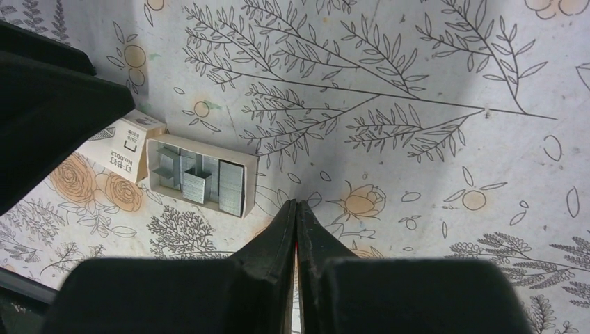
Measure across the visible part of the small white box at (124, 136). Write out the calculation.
Actual size ≈ 3.4 cm
Edge pixels: (109, 168), (138, 110)
Apparent size = √((138 - 109)² + (168 - 110)²) = 65 px
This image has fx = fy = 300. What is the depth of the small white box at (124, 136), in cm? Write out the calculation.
Depth = focal length · actual size / apparent size = 300 · 3.4 / 65 = 15.7 cm
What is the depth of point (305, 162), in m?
0.144
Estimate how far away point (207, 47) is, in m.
0.138
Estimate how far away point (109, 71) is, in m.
0.157
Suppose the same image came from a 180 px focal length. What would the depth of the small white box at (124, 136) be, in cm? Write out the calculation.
Depth = focal length · actual size / apparent size = 180 · 3.4 / 65 = 9.4 cm
